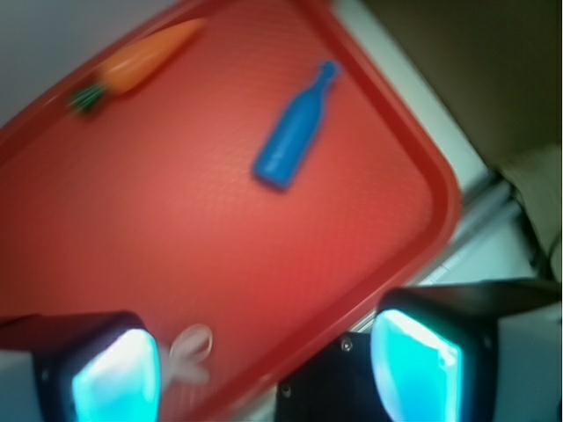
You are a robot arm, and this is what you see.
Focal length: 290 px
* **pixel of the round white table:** Not in this picture
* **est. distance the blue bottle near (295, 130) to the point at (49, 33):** 8.6 inches
